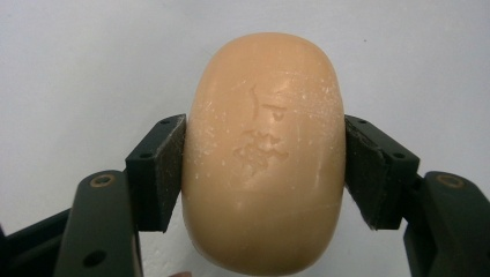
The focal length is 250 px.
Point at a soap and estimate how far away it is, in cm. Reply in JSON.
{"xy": [264, 162], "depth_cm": 7.4}
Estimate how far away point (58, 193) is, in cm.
15.3
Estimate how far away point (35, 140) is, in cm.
15.9
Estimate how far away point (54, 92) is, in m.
0.16
